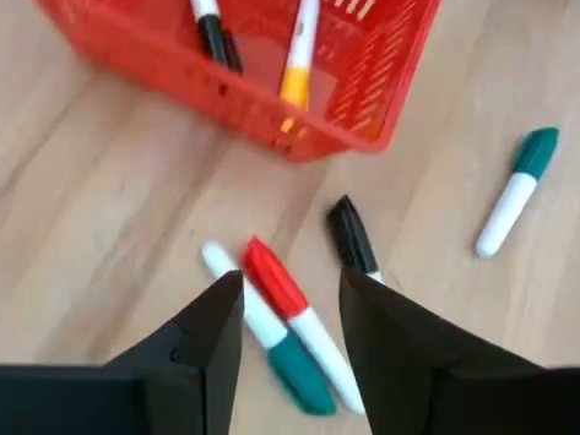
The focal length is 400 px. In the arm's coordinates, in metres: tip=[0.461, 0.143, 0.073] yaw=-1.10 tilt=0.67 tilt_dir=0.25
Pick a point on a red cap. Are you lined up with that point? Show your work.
Red cap: pixel (276, 278)
Going straight down, the gripper lands at: (248, 301)
Gap right in the picture ≈ 0.012 m
Gap up in the picture ≈ 0.010 m
Picture right, in the arm's axes = (cos(yaw), sin(yaw)) = (cos(-1.10), sin(-1.10)) = (0.454, -0.891)
Picture up, in the arm's axes = (-sin(yaw), cos(yaw)) = (0.891, 0.454)
Move = gap right × picture right + gap up × picture up = 0.012 × (0.454, -0.891) + 0.010 × (0.891, 0.454) = (0.014, -0.006) m
New position = tip + move = (0.461, 0.143) + (0.014, -0.006) = (0.475, 0.137) m
Distance to move = √(0.014² + (-0.006)²) = 0.015 m
Lined up (within 0.02 m)? 0.015 < 0.02, so yes
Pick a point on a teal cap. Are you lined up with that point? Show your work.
Teal cap: pixel (274, 353)
Going straight down, the gripper lands at: (248, 301)
Gap right in the picture ≈ 0.011 m
Gap up in the picture ≈ -0.022 m
Picture right, in the arm's axes = (cos(yaw), sin(yaw)) = (cos(-1.10), sin(-1.10)) = (0.454, -0.891)
Picture up, in the arm's axes = (-sin(yaw), cos(yaw)) = (0.891, 0.454)
Move = gap right × picture right + gap up × picture up = 0.011 × (0.454, -0.891) + (-0.022) × (0.891, 0.454) = (-0.015, -0.020) m
New position = tip + move = (0.461, 0.143) + (-0.015, -0.020) = (0.446, 0.123) m
Distance to move = √((-0.015)² + (-0.020)²) = 0.025 m
Lined up (within 0.02 m)? 0.025 ≥ 0.02, so no
